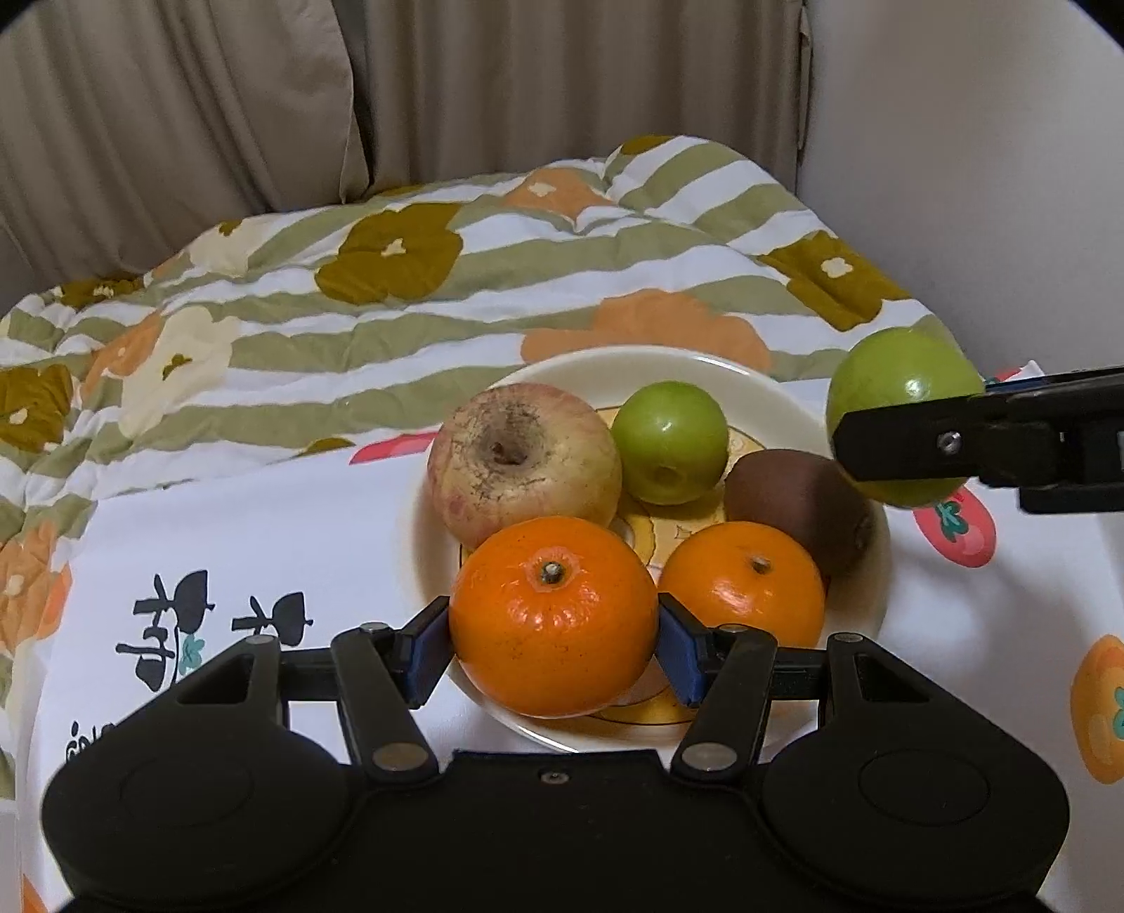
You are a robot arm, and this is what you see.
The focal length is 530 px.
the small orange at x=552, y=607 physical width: 0.05 metres
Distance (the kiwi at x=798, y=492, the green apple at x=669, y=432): 0.06 metres
